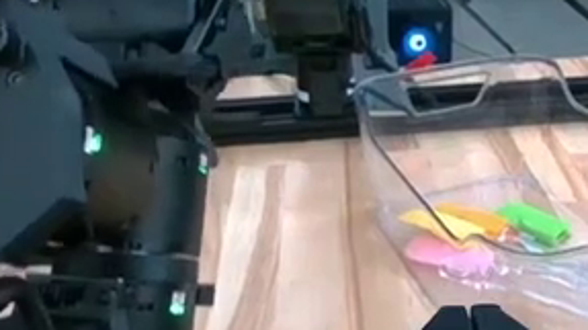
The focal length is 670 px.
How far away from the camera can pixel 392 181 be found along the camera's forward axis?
57.4 centimetres

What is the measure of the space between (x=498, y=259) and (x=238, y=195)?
0.237 m

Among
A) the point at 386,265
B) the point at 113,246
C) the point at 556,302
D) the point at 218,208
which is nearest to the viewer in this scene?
the point at 113,246

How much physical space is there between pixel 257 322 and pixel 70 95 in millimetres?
267

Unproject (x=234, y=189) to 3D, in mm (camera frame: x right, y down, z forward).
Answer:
(-49, 22, 598)

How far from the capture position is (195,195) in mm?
270

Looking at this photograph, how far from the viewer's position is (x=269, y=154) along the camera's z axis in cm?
65.1

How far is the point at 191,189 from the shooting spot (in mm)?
267

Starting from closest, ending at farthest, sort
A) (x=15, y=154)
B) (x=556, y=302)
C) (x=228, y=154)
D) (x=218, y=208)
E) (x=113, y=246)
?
1. (x=15, y=154)
2. (x=113, y=246)
3. (x=556, y=302)
4. (x=218, y=208)
5. (x=228, y=154)

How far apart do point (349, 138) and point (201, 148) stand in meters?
0.399

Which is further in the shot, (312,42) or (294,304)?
(312,42)

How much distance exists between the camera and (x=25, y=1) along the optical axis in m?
0.217

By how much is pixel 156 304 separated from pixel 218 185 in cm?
36.5

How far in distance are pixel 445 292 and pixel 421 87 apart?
0.298m

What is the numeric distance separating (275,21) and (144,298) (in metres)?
0.412

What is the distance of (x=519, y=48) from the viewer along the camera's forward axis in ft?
10.338

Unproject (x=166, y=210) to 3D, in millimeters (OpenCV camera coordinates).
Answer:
(-45, 17, 254)

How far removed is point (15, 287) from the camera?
0.224 metres

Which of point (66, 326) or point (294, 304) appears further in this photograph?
point (294, 304)

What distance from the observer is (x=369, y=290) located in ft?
1.484

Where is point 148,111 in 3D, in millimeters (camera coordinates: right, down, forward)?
(-50, -18, 253)

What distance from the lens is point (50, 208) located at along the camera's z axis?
0.657ft

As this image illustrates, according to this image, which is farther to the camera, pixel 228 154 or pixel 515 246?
pixel 228 154
